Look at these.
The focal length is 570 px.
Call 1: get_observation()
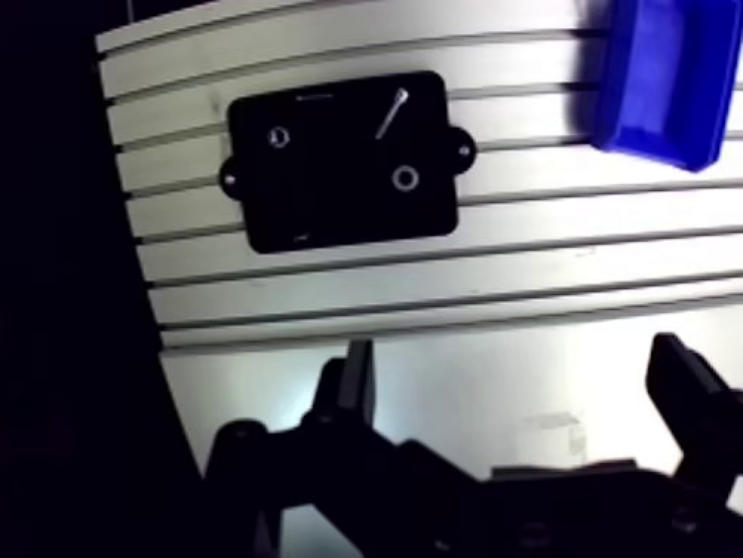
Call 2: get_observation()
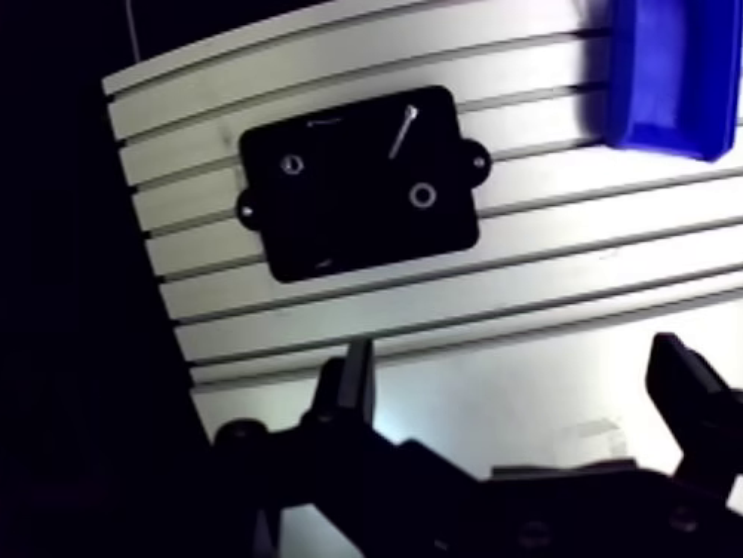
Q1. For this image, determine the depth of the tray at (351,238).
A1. 525 millimeters from the camera.

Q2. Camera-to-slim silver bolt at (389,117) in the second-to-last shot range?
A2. Roughly 490 millimeters.

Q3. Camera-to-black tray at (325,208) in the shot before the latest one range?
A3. Around 522 millimeters.

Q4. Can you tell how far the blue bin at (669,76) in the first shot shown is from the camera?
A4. Around 476 millimeters.

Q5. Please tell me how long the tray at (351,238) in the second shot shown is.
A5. Roughly 242 millimeters at its longest.

